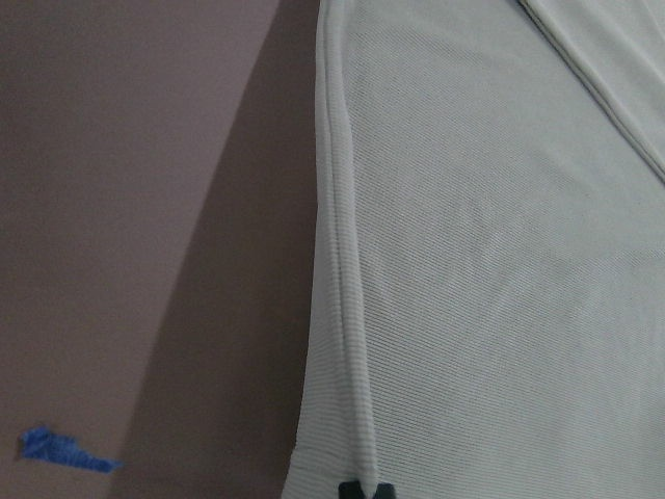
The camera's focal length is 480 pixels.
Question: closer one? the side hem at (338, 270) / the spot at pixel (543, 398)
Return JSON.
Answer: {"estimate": "side hem at (338, 270)"}

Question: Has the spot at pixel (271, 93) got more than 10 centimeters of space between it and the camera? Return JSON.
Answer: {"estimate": true}

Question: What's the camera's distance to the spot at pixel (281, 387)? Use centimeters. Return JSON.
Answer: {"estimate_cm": 23.5}

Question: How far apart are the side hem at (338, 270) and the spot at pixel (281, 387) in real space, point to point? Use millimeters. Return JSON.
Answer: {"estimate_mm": 77}

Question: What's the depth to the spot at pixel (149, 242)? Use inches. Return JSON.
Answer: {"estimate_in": 8.4}

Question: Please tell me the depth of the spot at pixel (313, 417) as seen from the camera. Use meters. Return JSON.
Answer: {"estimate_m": 0.184}

